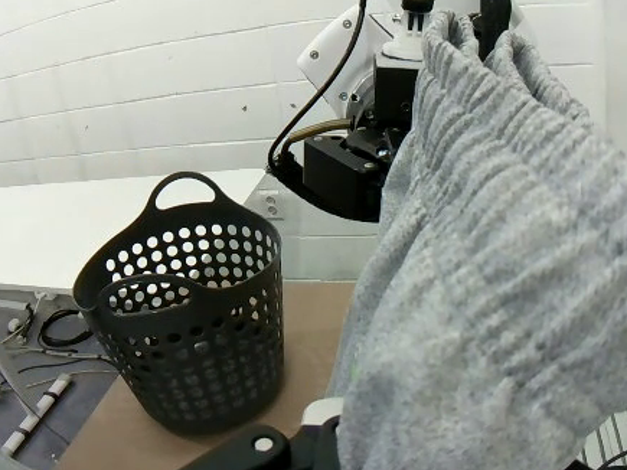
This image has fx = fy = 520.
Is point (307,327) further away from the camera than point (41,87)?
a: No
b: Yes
a
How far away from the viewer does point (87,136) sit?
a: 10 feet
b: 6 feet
b
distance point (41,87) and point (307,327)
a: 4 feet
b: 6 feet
b
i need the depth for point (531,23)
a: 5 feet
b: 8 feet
a
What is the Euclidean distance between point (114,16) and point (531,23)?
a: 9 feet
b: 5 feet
b
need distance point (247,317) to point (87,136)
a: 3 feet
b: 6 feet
b
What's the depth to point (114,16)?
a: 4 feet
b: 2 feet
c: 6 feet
c
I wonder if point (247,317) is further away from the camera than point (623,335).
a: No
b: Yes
b
